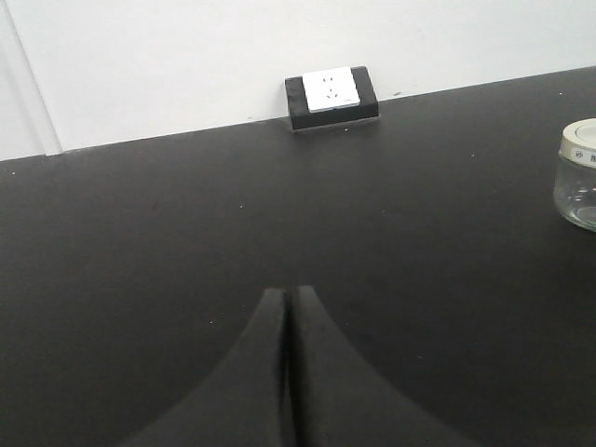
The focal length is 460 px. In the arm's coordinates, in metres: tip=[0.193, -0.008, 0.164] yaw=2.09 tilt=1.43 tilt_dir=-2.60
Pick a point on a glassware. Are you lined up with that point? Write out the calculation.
Glassware: at (579, 177)
Where the gripper would land, going straight down: below the picture
Offset right in the picture ≈ 0.229 m
Offset up in the picture ≈ 0.248 m
Picture right, in the arm's axes = (cos(yaw), sin(yaw)) = (cos(2.09), sin(2.09)) = (-0.496, 0.868)
Picture up, in the arm's axes = (-sin(yaw), cos(yaw)) = (-0.868, -0.496)
Move = offset right · picture right + offset up · picture up = 0.229 · (-0.496, 0.868) + 0.248 · (-0.868, -0.496) = (-0.329, 0.076) m
Goal = tip + move = (0.193, -0.008) + (-0.329, 0.076) = (-0.136, 0.068) m
Length of the move = √((-0.329)² + 0.076²) = 0.338 m
Lined up (within 0.02 m)? 0.338 ≥ 0.02, so no
